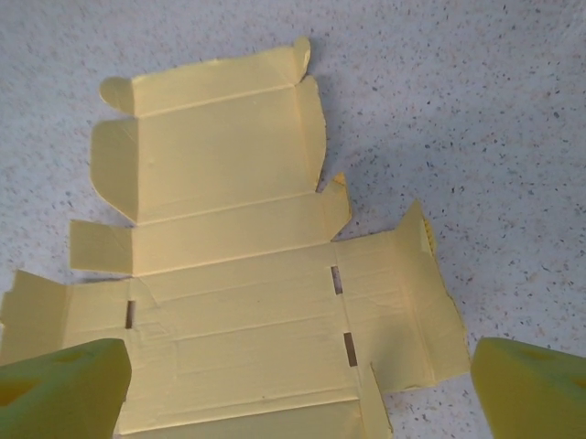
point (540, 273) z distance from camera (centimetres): 23.0
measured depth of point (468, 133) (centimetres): 27.0
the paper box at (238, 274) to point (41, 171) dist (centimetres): 20.2
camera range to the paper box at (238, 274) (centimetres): 25.3
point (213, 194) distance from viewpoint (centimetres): 27.7
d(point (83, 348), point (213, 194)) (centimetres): 20.1
